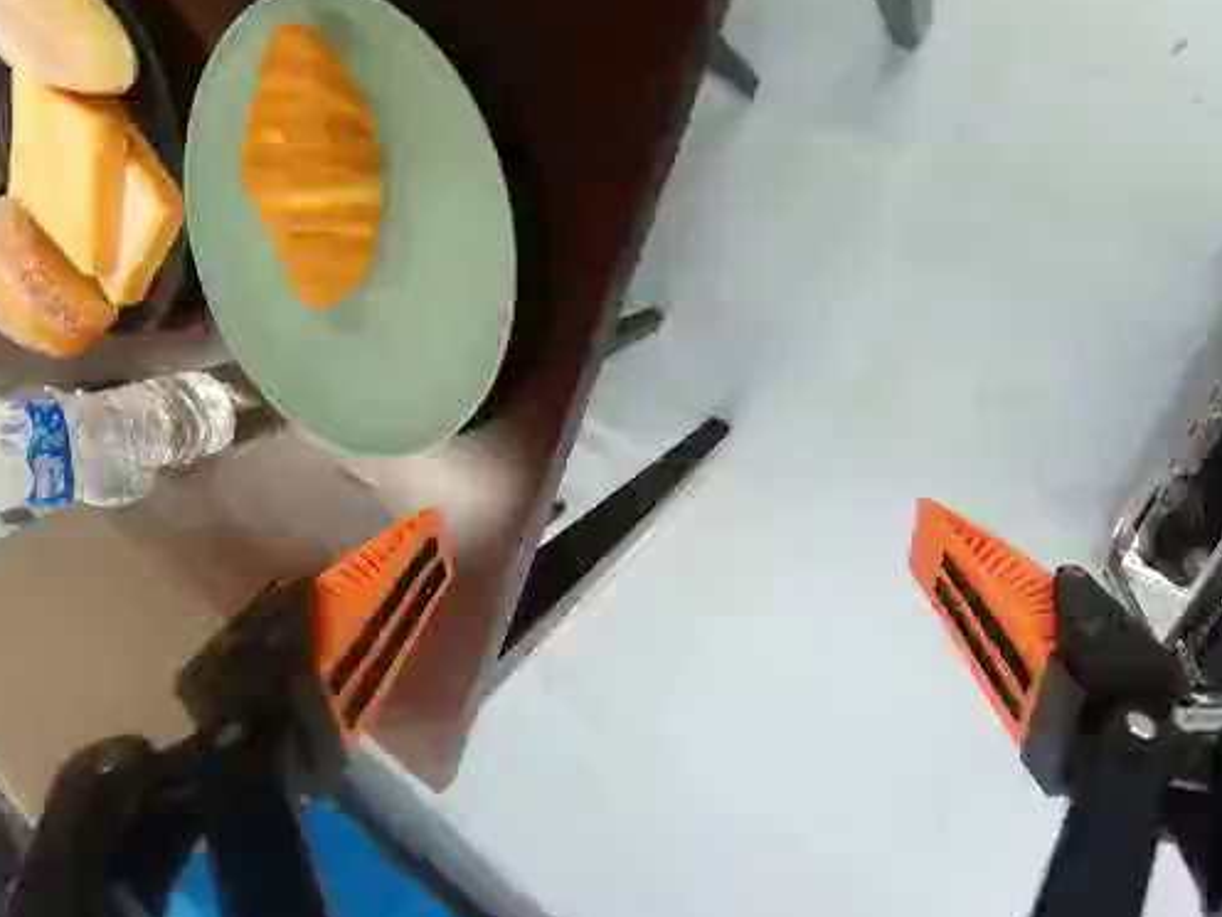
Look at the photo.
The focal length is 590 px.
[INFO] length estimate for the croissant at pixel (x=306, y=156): 14 centimetres.
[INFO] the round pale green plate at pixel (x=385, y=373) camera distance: 35 centimetres.
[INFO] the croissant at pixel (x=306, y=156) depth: 29 centimetres.
